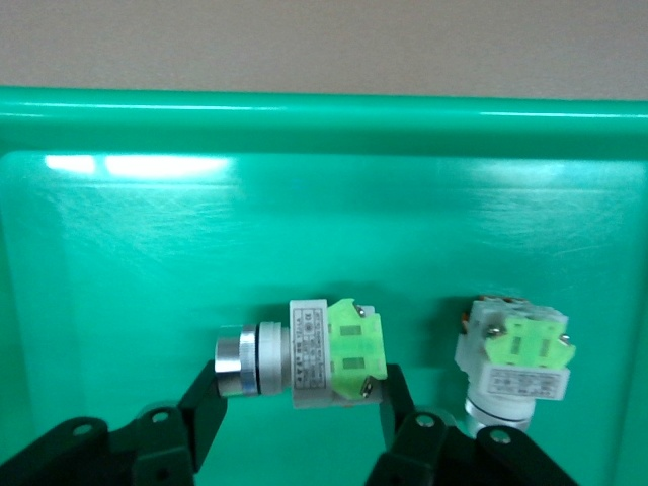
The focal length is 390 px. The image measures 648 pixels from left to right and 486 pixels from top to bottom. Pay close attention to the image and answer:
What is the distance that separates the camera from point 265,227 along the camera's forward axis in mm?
174

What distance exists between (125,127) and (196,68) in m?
0.039

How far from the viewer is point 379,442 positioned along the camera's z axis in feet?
0.652

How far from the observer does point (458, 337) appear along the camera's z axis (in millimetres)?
189

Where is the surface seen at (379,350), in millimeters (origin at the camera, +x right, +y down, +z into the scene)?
(19, 38, 142)

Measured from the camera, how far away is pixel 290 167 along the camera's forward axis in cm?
16.9

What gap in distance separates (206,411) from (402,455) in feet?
0.224

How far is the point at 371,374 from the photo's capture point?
0.454 ft

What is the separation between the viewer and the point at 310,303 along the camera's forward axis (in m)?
0.148

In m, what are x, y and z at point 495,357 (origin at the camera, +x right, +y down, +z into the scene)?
(0.068, 0.045, 0.159)

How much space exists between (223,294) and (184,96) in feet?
0.280

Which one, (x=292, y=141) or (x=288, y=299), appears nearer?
(x=292, y=141)

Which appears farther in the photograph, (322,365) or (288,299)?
(288,299)

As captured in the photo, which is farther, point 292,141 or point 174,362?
point 174,362

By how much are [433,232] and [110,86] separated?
151 millimetres

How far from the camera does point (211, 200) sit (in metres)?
0.170

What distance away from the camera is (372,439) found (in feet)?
0.650
